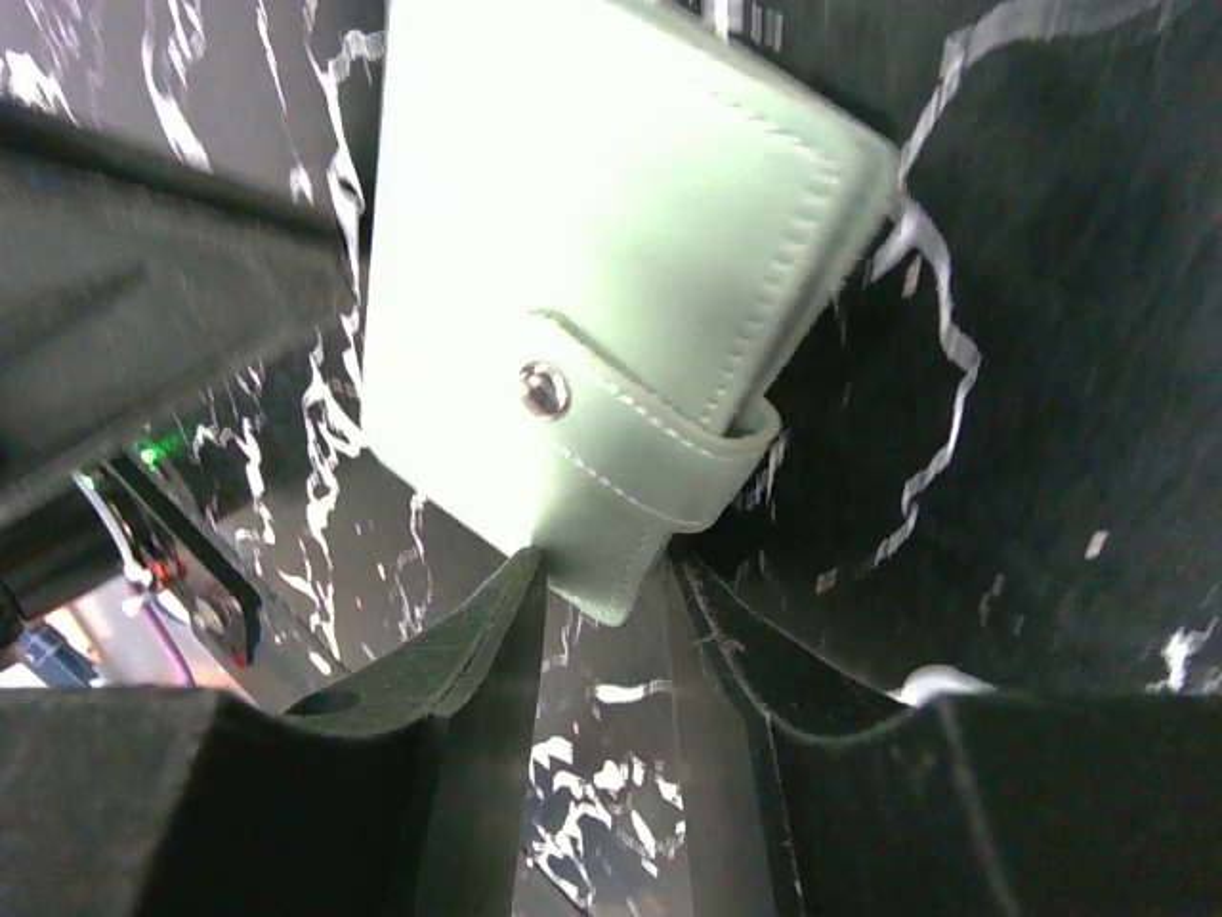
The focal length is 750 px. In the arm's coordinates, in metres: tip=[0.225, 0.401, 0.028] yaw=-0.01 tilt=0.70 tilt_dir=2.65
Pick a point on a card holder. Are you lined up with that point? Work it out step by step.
Card holder: pixel (621, 218)
Where the gripper would land if lowered vertically: (604, 565)
Error right in the image ~ 0.009 m
Error up in the image ~ 0.071 m
Image right, in the arm's axes = (cos(yaw), sin(yaw)) = (cos(-0.01), sin(-0.01)) = (1.000, -0.010)
Image up, in the arm's axes = (-sin(yaw), cos(yaw)) = (0.010, 1.000)
Move = error right * image right + error up * image up = 0.009 * (1.000, -0.010) + 0.071 * (0.010, 1.000) = (0.010, 0.071) m
Target = tip + move = (0.225, 0.401) + (0.010, 0.071) = (0.235, 0.472) m
Length of the move = sqrt(0.010**2 + 0.071**2) = 0.072 m
Lined up (within 0.02 m)? 0.072 >= 0.02, so no
